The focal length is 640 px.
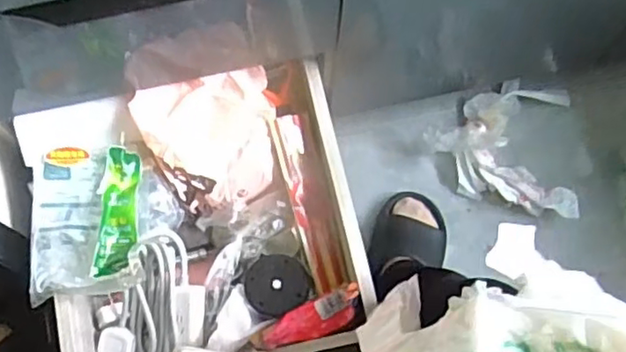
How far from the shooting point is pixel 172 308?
809 millimetres

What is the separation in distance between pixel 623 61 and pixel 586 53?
0.062 meters

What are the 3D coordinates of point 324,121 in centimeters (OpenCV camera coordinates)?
(1.4, -7.0, 85.6)

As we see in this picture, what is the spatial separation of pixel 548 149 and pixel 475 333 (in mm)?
710

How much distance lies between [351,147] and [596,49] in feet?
1.519

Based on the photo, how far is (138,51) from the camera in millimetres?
845

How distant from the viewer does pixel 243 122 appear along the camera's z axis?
84.1 cm

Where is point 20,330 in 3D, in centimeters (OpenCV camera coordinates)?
(-44.0, 23.2, 92.4)

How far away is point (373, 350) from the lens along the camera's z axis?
0.530 meters

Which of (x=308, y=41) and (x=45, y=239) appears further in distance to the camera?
(x=308, y=41)

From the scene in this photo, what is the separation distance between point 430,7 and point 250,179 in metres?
0.517

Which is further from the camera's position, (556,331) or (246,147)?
(246,147)

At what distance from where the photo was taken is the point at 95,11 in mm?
633

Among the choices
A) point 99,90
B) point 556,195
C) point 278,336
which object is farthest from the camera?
point 556,195

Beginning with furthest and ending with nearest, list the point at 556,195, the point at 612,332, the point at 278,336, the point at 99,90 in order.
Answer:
the point at 556,195, the point at 99,90, the point at 278,336, the point at 612,332

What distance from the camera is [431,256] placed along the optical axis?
3.454 feet

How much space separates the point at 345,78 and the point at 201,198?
0.407 metres

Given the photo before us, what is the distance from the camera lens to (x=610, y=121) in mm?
1169

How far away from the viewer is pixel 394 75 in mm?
1155

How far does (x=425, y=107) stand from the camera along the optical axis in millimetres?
1144

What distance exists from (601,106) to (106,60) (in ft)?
2.774

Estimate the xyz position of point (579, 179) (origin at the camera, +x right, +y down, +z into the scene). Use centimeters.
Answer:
(44.1, 0.9, 108.7)

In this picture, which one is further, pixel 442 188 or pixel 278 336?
pixel 442 188
